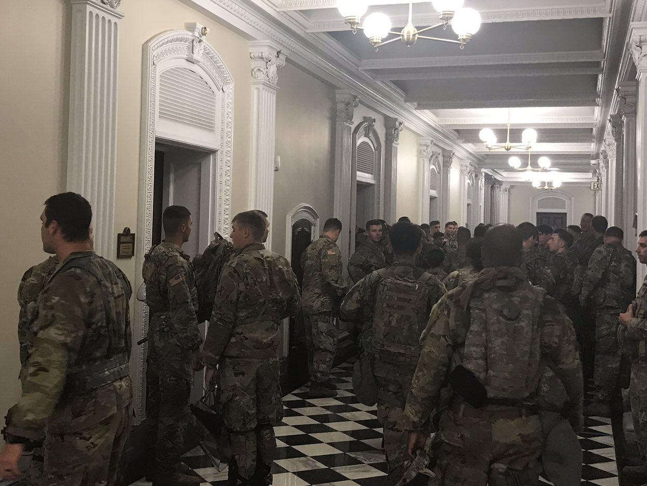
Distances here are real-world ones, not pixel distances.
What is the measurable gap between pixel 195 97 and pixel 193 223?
1236 mm

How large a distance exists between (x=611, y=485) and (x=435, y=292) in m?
1.97

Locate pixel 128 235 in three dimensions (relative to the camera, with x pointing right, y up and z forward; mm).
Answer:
(-1411, 53, 5470)

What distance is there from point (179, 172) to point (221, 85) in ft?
2.93

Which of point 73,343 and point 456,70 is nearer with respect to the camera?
point 73,343

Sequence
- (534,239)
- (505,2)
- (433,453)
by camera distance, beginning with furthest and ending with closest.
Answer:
(534,239) → (505,2) → (433,453)

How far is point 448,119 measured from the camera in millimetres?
17451

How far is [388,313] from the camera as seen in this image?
16.8 ft

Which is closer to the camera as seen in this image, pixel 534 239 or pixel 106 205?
pixel 106 205

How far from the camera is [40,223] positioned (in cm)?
456

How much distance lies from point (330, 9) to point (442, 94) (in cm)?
603

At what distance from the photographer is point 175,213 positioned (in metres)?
5.01

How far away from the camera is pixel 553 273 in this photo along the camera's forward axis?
30.5ft

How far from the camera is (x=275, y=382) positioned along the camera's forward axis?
4726mm

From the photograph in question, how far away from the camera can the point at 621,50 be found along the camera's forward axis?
336 inches

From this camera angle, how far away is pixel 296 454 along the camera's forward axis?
6.15 meters

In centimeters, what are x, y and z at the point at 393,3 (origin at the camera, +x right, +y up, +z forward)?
(67, 231, 730)

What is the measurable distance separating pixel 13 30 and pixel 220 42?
300 cm

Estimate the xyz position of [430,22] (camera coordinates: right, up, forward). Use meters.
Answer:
(1.17, 2.41, 8.31)

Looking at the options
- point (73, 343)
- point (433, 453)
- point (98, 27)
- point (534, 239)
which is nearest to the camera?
point (73, 343)

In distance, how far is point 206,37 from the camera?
265 inches

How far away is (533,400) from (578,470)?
0.33 metres
